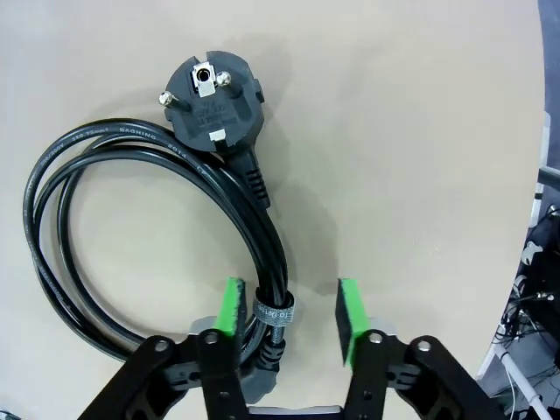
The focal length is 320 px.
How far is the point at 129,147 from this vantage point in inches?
5.19

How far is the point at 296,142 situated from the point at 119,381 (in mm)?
119

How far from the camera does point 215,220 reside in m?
0.15

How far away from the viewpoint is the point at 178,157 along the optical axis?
129mm

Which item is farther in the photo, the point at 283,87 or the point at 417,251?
the point at 417,251

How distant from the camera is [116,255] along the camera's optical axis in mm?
161

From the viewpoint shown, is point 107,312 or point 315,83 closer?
point 315,83

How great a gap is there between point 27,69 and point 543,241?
1720mm

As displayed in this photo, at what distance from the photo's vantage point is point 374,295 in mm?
167

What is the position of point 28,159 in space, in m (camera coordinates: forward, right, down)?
(0.143, -0.151, -0.034)

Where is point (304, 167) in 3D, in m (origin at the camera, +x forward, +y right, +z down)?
(0.145, 0.011, -0.023)

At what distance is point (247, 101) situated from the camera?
10.3cm

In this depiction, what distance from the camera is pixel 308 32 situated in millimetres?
126

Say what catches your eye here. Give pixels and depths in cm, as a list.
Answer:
- round plug (213, 101): 10.2 cm

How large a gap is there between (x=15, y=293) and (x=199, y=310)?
15.7 cm

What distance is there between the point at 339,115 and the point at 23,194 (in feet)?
0.63

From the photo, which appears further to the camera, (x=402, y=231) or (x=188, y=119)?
(x=402, y=231)

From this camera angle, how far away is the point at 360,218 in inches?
6.01
